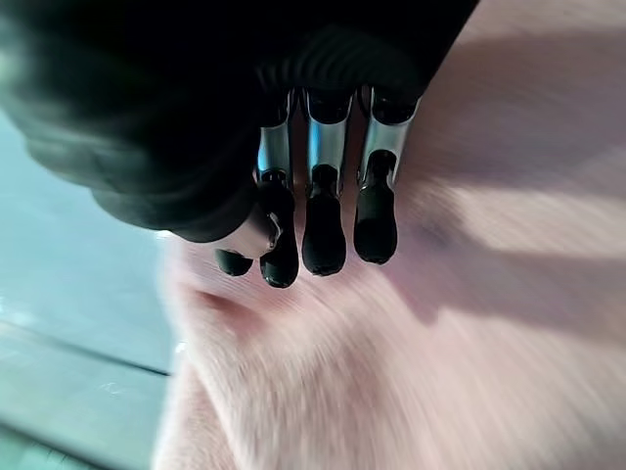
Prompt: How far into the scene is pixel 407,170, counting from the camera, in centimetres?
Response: 15cm, roughly.

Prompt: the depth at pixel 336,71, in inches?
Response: 3in or so.

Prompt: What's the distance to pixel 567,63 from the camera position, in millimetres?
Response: 122mm or so.

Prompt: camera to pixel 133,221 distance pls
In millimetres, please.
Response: That's 70mm.

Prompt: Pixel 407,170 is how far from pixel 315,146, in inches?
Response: About 2in.

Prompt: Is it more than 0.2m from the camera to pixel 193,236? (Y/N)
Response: N

